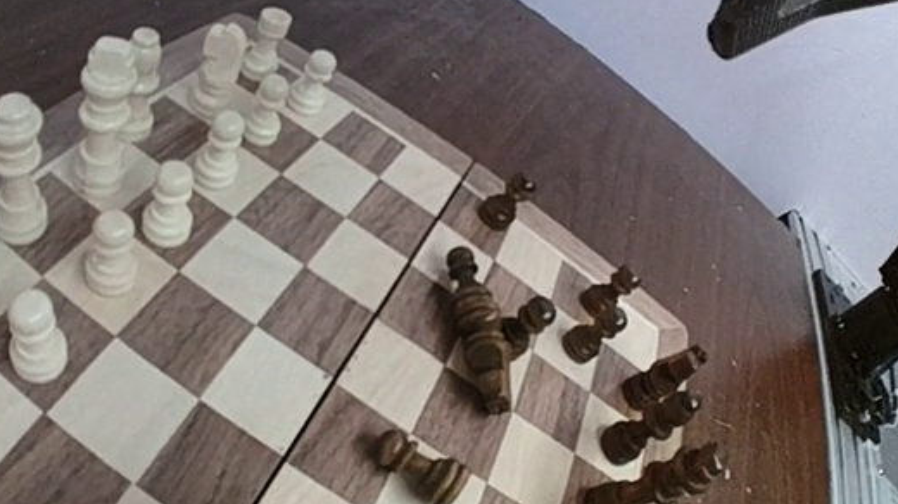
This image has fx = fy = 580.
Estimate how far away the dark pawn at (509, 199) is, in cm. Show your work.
True size ≈ 2.8 cm
Endpoints: (485, 224), (530, 179)
Apparent size = √((530 − 485)² + (224 − 179)²) = 64 px
Distance = focal length × true size ÷ apparent size = 580 × 2.8 ÷ 64 = 25.4 cm
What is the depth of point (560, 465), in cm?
19.4
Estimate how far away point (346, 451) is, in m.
0.161
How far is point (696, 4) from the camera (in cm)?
50.7
